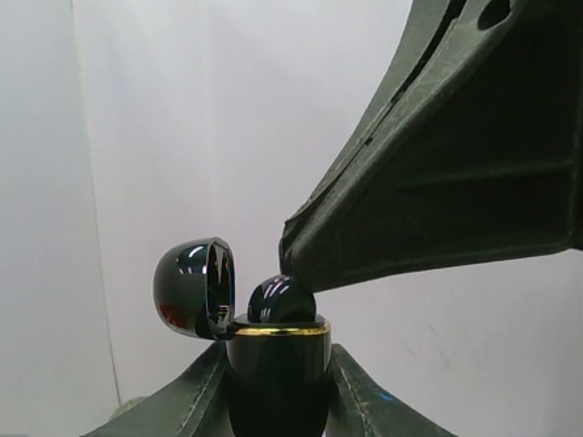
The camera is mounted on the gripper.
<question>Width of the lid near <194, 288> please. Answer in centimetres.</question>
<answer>About 1.8 centimetres.</answer>
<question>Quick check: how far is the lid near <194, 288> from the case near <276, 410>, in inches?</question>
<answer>About 1.2 inches.</answer>
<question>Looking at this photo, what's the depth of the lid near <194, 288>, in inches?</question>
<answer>About 4.0 inches.</answer>
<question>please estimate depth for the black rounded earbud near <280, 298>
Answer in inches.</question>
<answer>About 4.4 inches.</answer>
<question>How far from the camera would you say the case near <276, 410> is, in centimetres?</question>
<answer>About 10.7 centimetres.</answer>
